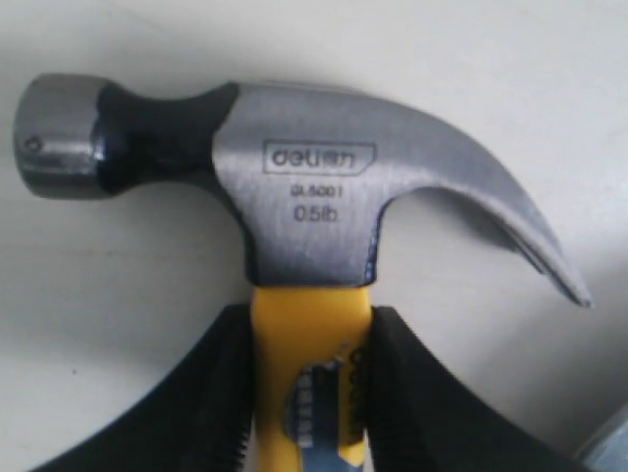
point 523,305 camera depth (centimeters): 13.2
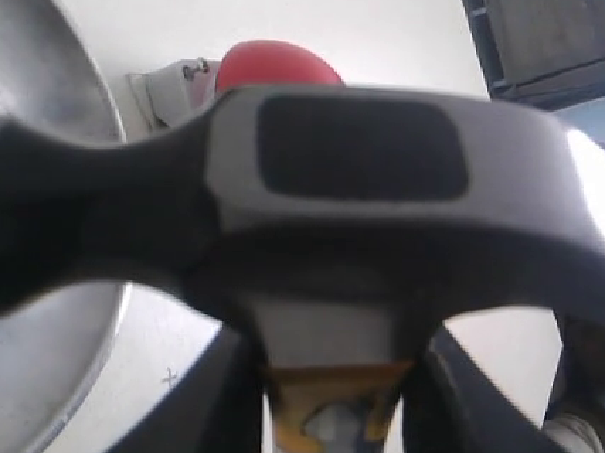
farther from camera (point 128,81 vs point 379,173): point 128,81
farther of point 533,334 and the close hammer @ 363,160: point 533,334
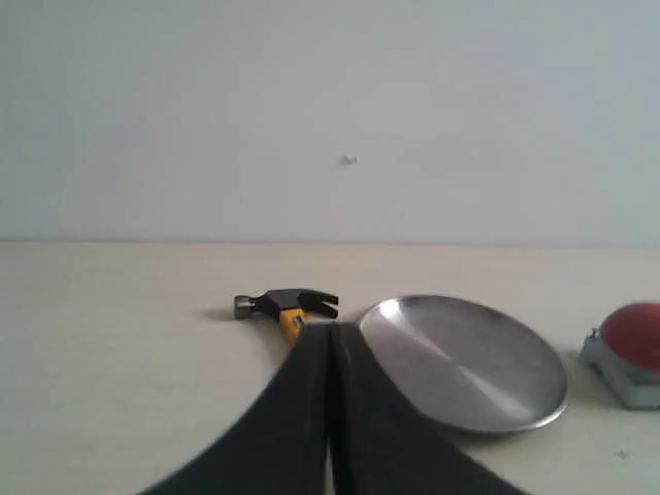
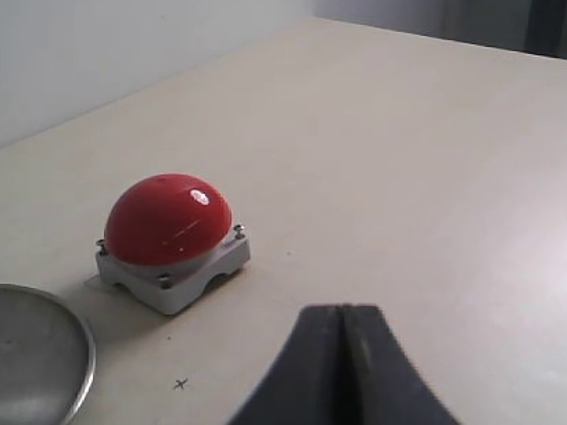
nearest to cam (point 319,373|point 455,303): point 319,373
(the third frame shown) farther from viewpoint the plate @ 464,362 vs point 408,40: point 408,40
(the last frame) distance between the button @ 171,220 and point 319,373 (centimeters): 40.6
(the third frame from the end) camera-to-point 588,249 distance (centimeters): 6.3
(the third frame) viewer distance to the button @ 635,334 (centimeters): 47.3
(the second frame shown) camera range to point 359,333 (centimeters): 7.7
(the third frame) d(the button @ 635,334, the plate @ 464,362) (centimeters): 15.6
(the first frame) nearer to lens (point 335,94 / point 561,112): point 335,94
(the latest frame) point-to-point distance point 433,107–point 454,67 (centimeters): 15.0
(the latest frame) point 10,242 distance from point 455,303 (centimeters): 35.9
